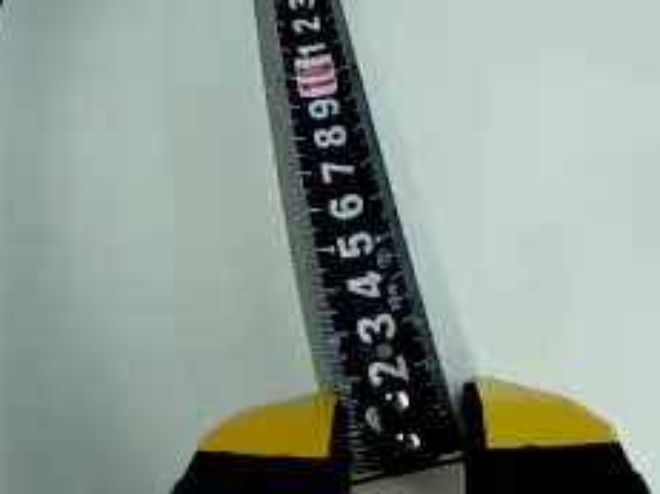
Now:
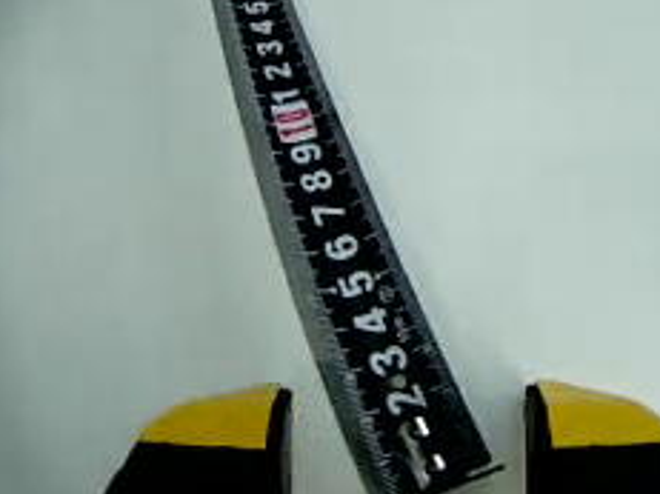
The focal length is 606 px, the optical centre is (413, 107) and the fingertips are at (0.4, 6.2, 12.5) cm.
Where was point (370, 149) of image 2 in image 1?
[390, 115]
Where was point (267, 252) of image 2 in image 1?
[273, 212]
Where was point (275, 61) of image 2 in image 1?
[306, 15]
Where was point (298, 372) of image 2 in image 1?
[290, 340]
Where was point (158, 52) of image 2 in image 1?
[196, 35]
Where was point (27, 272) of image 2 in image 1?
[41, 249]
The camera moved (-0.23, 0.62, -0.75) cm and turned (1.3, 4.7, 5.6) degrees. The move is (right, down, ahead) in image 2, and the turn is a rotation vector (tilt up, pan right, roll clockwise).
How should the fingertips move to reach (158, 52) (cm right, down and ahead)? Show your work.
In image 1: (196, 35)
Lens distortion: too large to triangulate
Depth by eye ≈ 19.8 cm
Right of the camera ≈ -8.9 cm
Down from the camera ≈ -1.9 cm
Offset = (right, down, depth) − fingertips = (-8.9, -1.9, 19.8) − (0.4, 6.2, 12.5) = (-9.3, -8.1, 7.3) cm
If I closed now, would that point be between the fingertips? no
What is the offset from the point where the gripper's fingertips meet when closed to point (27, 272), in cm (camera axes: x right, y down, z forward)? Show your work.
In image 1: (41, 249)
Lens distortion: too large to triangulate
Depth by eye ≈ 15.2 cm
Right of the camera ≈ -11.7 cm
Down from the camera ≈ 5.0 cm
Offset = (right, down, depth) − fingertips = (-11.7, 5.0, 15.2) − (0.4, 6.2, 12.5) = (-12.1, -1.2, 2.7) cm
If I closed now, would that point be between the fingertips? no
